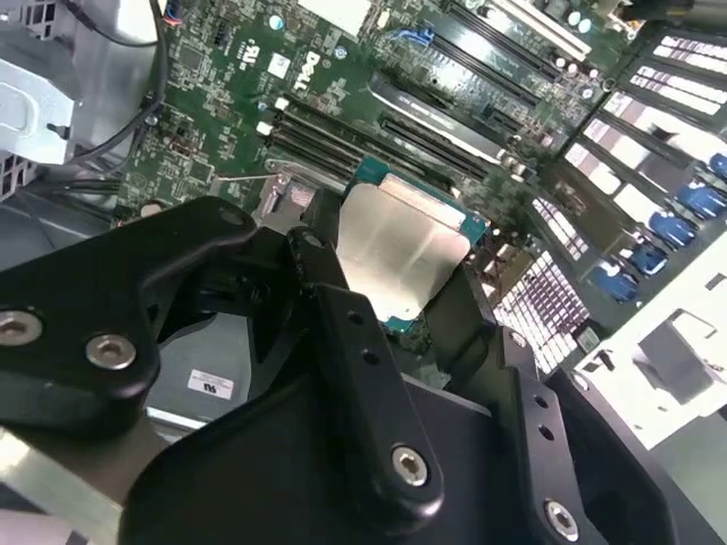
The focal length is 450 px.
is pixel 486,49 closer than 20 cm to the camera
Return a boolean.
False
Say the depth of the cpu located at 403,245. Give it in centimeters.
14.1 cm.
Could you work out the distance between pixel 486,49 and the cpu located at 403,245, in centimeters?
22.0 cm.
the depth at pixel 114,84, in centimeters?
31.3 cm.
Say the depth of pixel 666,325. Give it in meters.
0.362 m.
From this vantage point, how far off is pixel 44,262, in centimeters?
6.8 cm.
